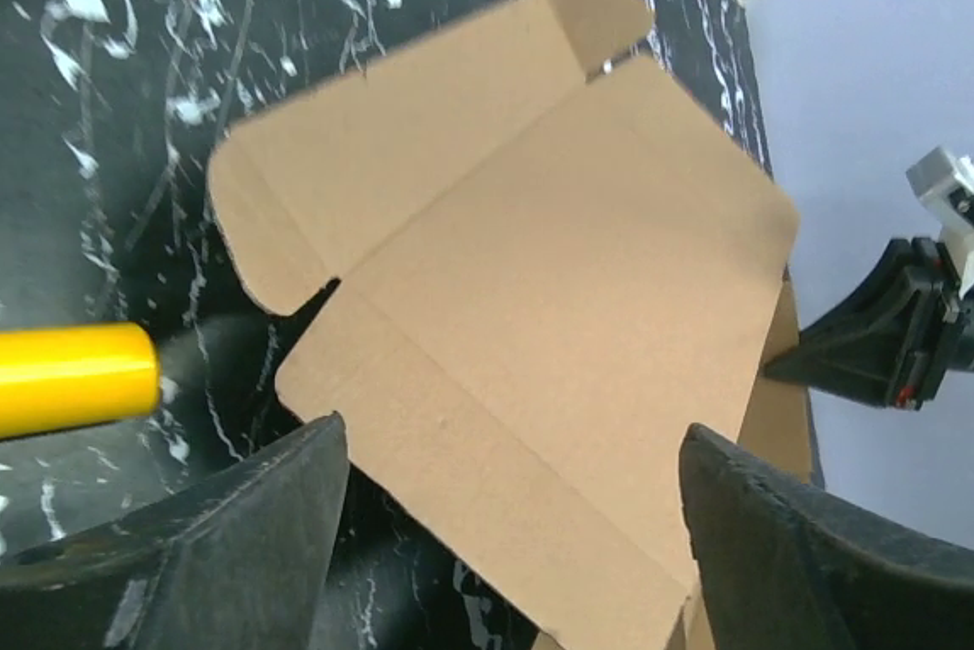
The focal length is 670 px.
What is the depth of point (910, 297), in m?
0.390
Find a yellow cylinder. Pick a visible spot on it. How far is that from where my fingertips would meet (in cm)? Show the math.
Where the fingertips would meet: at (508, 436), depth ≈ 14.9 cm
Yellow cylinder: at (85, 374), depth ≈ 19.4 cm
Ahead = object depth − fingertip depth = 19.4 − 14.9 = 4.5 cm
Right of the fingertips ≈ -12.6 cm
Down from the fingertips ≈ -1.2 cm
Distance = √(ahead² + right² + down²) = √(4.5² + (-12.6)² + (-1.2)²) = 13.4 cm
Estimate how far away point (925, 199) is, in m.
0.376
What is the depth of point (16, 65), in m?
0.217
